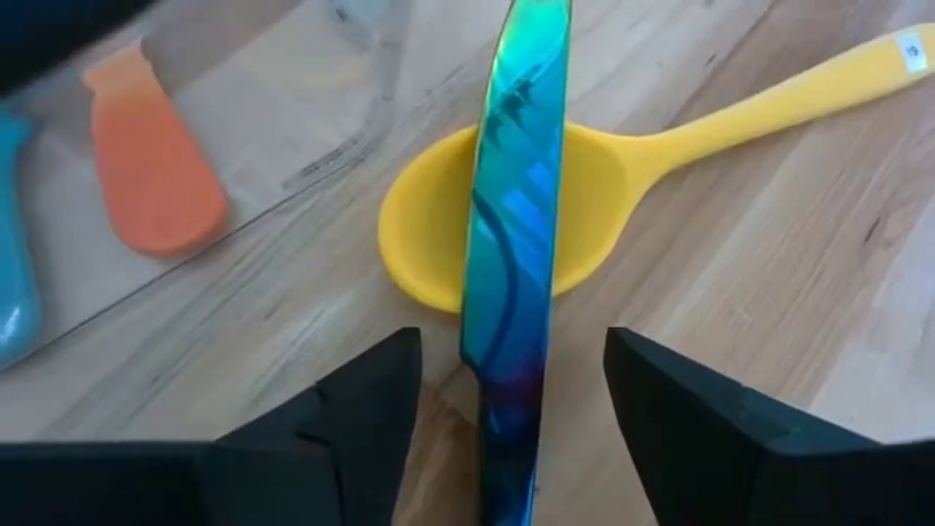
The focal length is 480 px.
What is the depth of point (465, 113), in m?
0.105
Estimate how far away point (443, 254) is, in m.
0.090
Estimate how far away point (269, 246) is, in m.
0.089
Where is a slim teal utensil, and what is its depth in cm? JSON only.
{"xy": [517, 167], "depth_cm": 8.3}
